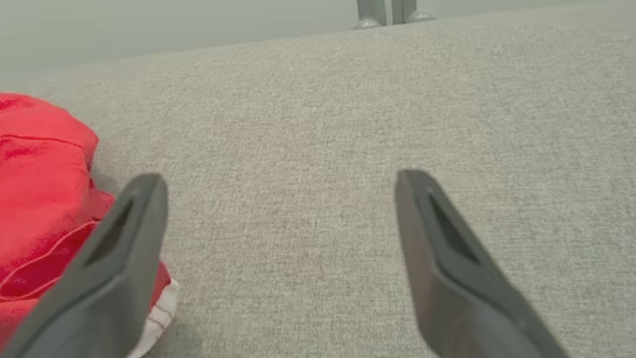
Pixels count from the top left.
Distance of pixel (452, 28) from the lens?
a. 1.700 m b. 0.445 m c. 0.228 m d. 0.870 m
b
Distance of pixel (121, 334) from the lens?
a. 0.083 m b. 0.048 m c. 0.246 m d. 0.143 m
a
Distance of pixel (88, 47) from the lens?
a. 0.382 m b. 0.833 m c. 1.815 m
b
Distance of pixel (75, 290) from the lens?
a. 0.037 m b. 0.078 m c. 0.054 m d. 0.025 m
b
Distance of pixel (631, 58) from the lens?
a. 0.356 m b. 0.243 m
a
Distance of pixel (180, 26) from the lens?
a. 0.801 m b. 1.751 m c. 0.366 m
a
